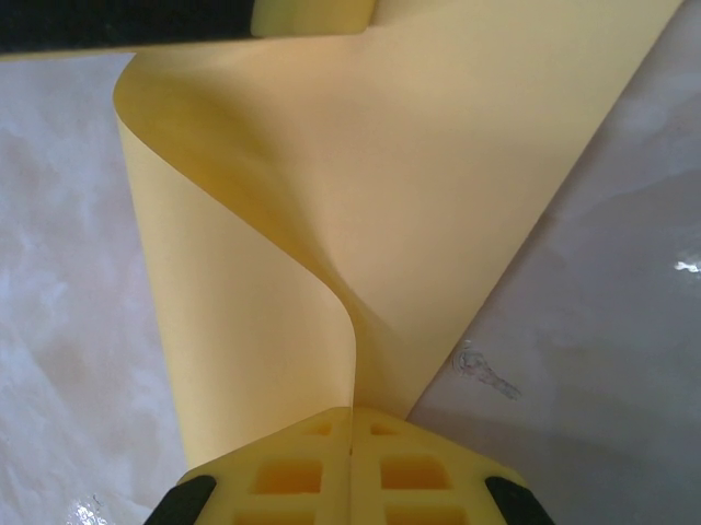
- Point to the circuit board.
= not visible
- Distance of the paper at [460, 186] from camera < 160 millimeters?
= yes
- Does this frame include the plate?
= no
